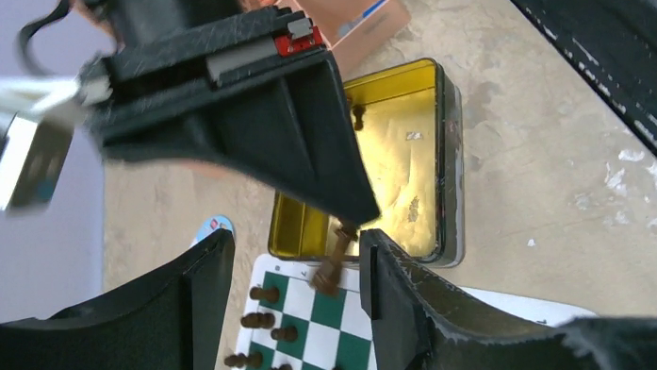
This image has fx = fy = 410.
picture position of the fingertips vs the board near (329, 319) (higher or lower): Higher.
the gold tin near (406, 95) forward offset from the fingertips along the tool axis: 25 cm.
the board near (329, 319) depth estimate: 38 cm.
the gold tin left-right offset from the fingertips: 9 cm to the right.
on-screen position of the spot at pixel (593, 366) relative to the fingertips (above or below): Below.
